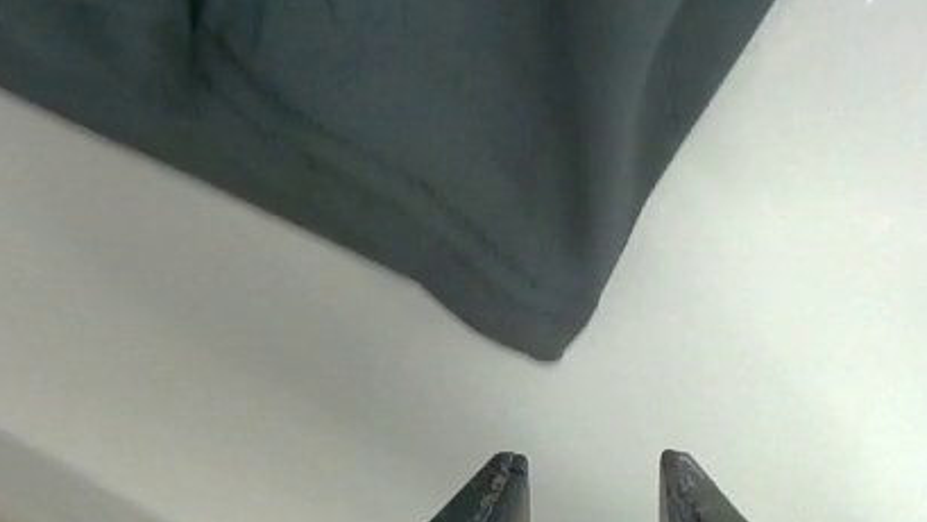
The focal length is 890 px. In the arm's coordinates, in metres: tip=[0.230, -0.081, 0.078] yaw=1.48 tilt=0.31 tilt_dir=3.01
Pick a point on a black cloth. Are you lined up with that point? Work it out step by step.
Black cloth: at (440, 37)
Where the gripper would land: (589, 292)
Gap right in the picture ≈ -0.027 m
Gap up in the picture ≈ 0.059 m
Picture right, in the arm's axes = (cos(yaw), sin(yaw)) = (cos(1.48), sin(1.48)) = (0.091, 0.996)
Picture up, in the arm's axes = (-sin(yaw), cos(yaw)) = (-0.996, 0.091)
Move = gap right * picture right + gap up * picture up = -0.027 * (0.091, 0.996) + 0.059 * (-0.996, 0.091) = (-0.061, -0.022) m
Goal = tip + move = (0.230, -0.081) + (-0.061, -0.022) = (0.169, -0.103) m
Length of the move = sqrt((-0.061)^2 + (-0.022)^2) = 0.065 m
Lined up (within 0.02 m)? 0.065 >= 0.02, so no
